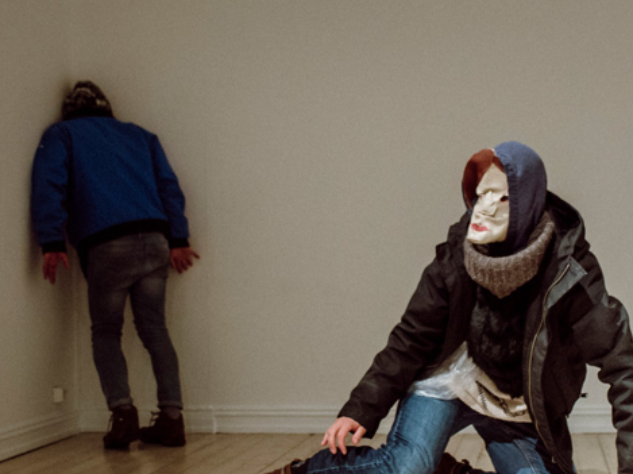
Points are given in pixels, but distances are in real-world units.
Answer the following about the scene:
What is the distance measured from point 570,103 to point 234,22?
1502 millimetres

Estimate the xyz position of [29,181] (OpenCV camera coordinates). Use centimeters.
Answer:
(-115, -22, 383)

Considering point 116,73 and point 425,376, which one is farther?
point 116,73

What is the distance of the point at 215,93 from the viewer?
4.07 meters

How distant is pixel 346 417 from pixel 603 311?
64cm

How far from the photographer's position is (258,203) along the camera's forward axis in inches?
158

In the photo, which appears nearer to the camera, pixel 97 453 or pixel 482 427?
pixel 482 427

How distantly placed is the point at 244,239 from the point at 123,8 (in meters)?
1.18

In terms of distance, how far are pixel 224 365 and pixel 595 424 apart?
1.59 m

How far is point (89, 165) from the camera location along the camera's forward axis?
3804 mm

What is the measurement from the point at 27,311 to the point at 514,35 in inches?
90.4

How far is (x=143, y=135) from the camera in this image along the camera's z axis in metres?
3.97

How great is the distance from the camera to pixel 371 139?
3.89m

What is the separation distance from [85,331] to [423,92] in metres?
1.82

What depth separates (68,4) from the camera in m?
4.21

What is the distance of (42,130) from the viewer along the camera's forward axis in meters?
3.96

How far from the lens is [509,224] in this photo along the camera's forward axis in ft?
6.62

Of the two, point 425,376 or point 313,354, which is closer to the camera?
point 425,376

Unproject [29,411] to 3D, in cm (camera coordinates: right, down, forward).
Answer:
(-115, 70, 382)

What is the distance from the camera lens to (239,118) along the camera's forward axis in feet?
13.3

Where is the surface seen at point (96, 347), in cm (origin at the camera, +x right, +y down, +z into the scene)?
(-89, 45, 386)
